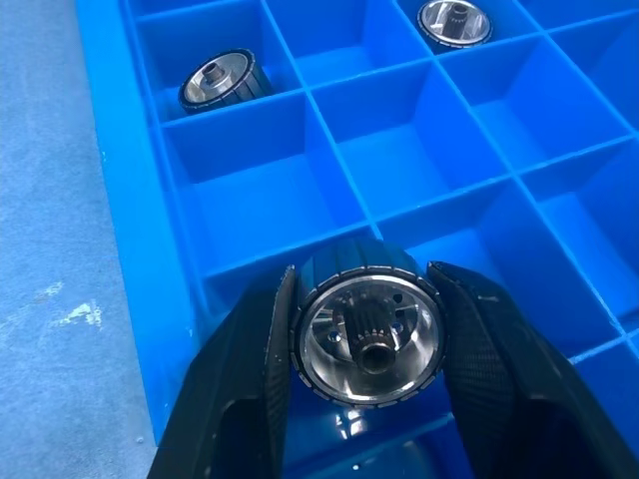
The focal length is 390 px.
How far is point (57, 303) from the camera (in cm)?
13.5
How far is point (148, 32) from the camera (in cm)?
14.8
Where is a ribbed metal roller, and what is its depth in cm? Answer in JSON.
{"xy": [366, 336], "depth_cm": 7.8}
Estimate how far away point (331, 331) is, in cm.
8.5
